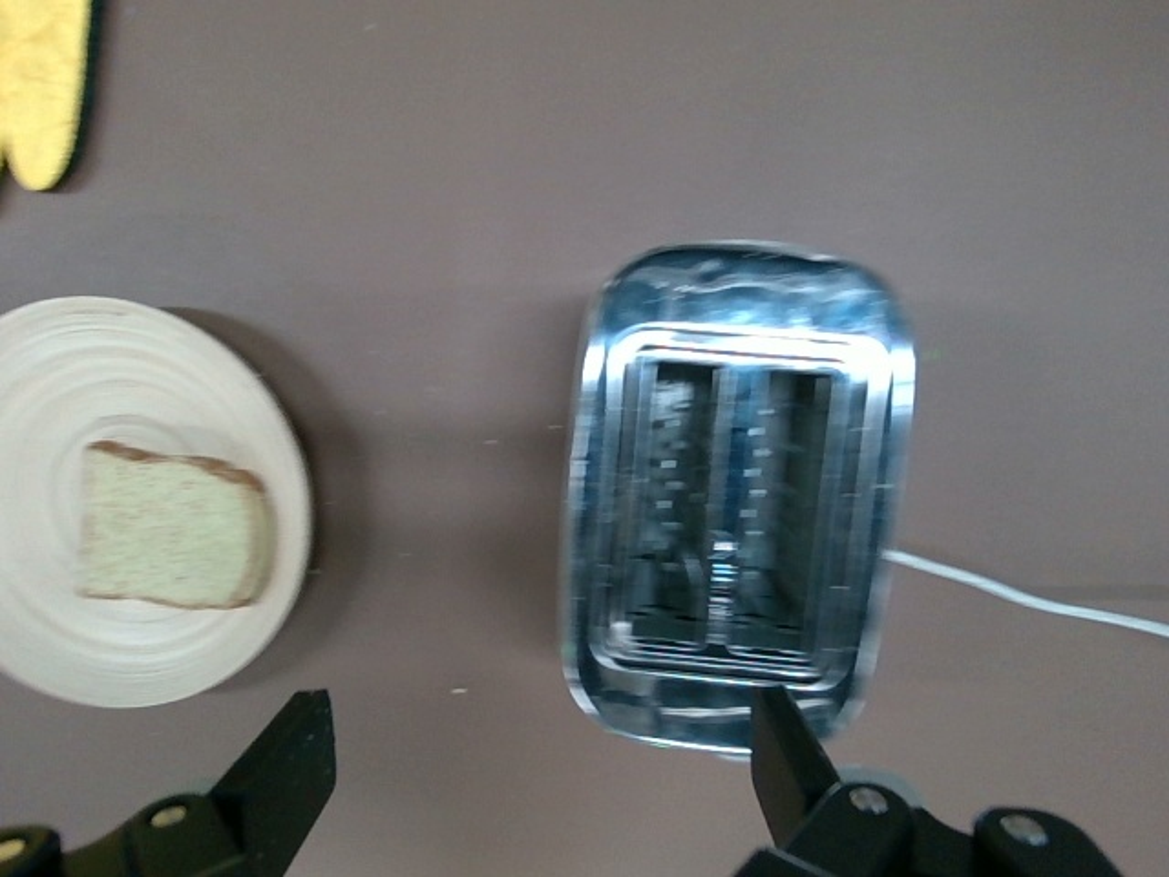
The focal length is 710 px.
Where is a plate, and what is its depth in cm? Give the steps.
Position in the image: (95, 369)
Opposite edges: (155, 309), (155, 704)
Size in pixels = 704 - 309 = 395 px
True size ≈ 29.4 cm
Depth = focal length · true size / size in pixels = 710 · 29.4 / 395 = 52.8 cm
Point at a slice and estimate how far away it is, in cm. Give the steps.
Position in the image: (176, 525)
Opposite edges: (84, 517), (271, 539)
Size in pixels = √((271 - 84)² + (539 - 517)²) = 188 px
True size ≈ 14.7 cm
Depth = focal length · true size / size in pixels = 710 · 14.7 / 188 = 55.5 cm
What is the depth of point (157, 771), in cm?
57.9
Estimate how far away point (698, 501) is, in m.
0.355
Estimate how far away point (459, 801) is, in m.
0.560
